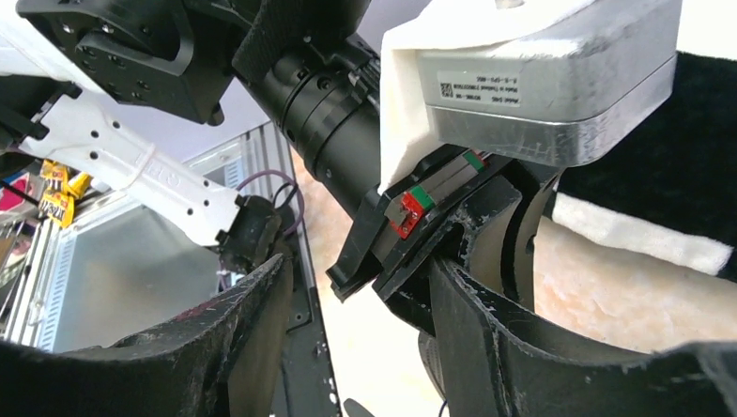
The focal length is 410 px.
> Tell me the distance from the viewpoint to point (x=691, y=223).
Roughly 13 in from the viewpoint.
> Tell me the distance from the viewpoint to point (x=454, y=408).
Roughly 4 in from the viewpoint.
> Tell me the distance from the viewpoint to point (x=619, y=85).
Roughly 3 in from the viewpoint.
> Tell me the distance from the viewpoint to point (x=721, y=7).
Roughly 13 in from the viewpoint.
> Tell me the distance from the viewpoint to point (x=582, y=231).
Roughly 16 in from the viewpoint.
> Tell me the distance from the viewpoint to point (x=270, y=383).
Roughly 5 in from the viewpoint.
